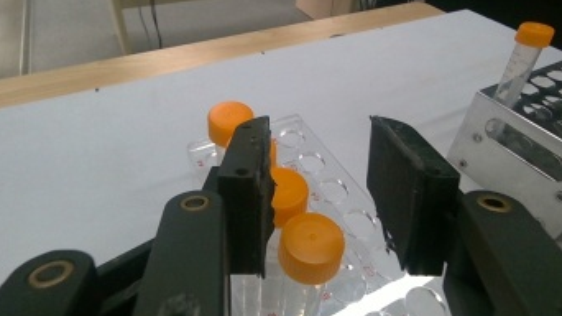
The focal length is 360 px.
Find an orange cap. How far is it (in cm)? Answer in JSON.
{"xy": [311, 242], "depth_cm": 9.8}
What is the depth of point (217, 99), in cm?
37.8
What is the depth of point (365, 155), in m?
0.325
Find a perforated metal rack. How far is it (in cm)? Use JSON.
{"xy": [531, 148], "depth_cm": 25.9}
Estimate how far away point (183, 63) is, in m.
0.467
